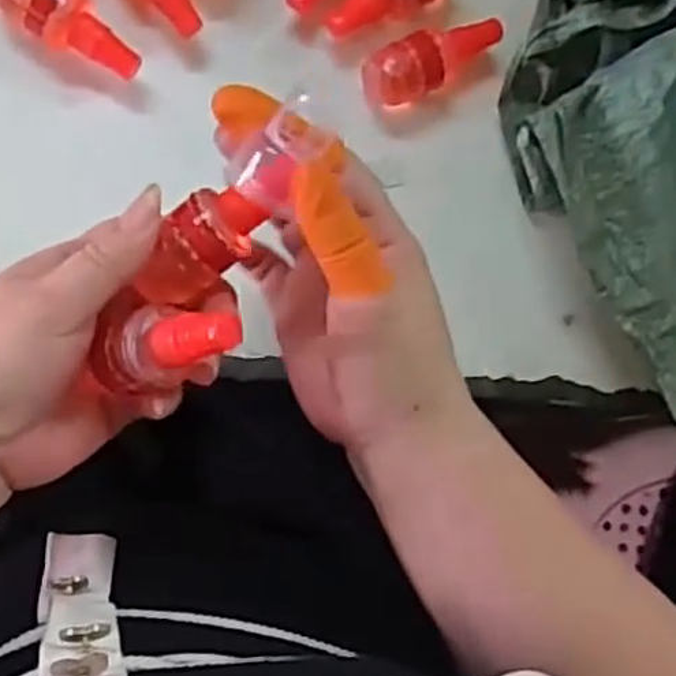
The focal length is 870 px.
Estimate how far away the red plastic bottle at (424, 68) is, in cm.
45.0
